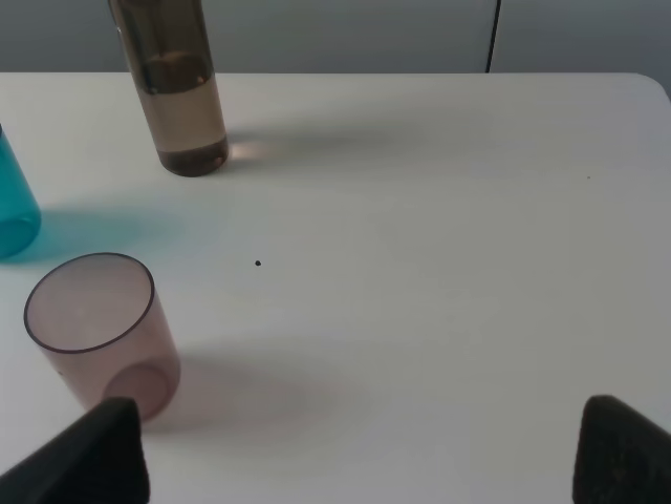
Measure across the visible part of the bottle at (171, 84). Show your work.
True span ≈ 6.1 cm
Edge pixels: (138, 91), (214, 76)
Span in pixels = √((214 - 138)² + (91 - 76)²) = 77 px
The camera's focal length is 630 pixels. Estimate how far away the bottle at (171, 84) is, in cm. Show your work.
Depth = focal length × true span / span in pixels = 630 × 6.1 / 77 = 49.9 cm
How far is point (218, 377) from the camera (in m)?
0.409
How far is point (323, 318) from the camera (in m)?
0.439
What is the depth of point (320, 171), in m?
0.553
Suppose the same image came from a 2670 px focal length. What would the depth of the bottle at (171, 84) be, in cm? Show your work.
Depth = focal length × true span / span in pixels = 2670 × 6.1 / 77 = 211.5 cm
